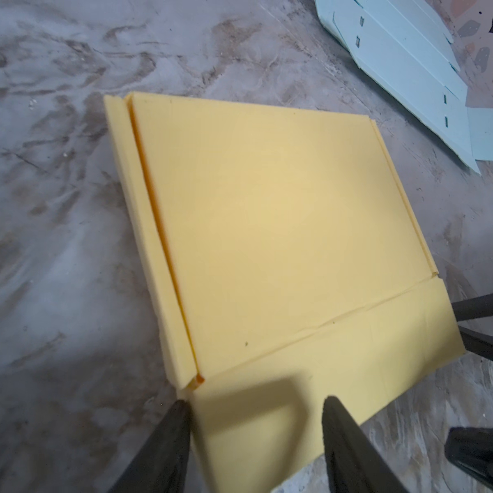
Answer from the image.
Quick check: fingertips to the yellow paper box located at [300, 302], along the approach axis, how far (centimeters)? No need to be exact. The approach depth from the fingertips to the yellow paper box located at [300, 302] is about 3 cm.
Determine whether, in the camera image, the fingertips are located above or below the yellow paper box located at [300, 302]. The fingertips appear below the yellow paper box located at [300, 302] in the camera image.
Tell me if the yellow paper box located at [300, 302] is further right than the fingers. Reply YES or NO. YES
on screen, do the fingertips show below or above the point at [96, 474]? In the picture, the fingertips are above the point at [96, 474].
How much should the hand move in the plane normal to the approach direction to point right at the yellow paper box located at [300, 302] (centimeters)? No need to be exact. To line the gripper up with the yellow paper box located at [300, 302] in its own frame, it should move 2 cm to the right and 2 cm up.
